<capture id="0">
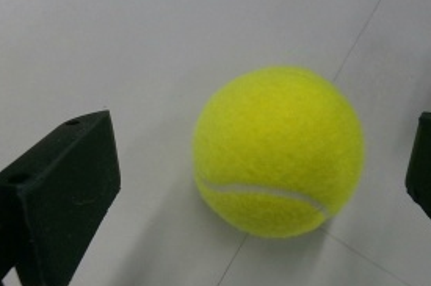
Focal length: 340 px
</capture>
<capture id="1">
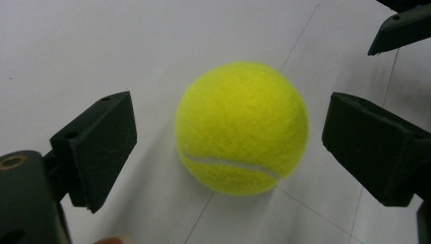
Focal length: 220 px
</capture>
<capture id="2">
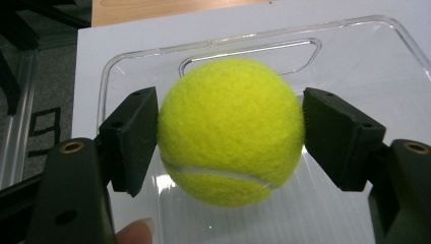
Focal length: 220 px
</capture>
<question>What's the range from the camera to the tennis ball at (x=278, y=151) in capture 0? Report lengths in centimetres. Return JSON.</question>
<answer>{"value_cm": 10.6}</answer>
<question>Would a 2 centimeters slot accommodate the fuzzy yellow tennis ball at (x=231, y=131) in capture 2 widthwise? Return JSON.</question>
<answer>{"value": false}</answer>
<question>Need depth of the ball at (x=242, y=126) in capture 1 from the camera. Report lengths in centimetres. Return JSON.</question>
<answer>{"value_cm": 8.4}</answer>
